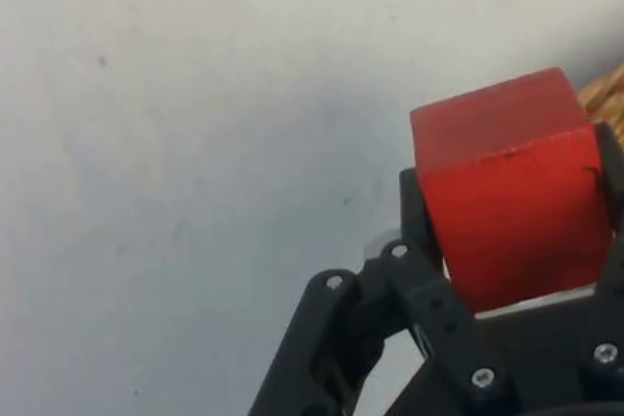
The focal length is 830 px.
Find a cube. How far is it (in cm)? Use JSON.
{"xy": [509, 175], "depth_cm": 19.7}
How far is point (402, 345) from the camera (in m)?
0.45
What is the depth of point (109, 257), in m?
0.40
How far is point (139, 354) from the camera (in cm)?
43.5
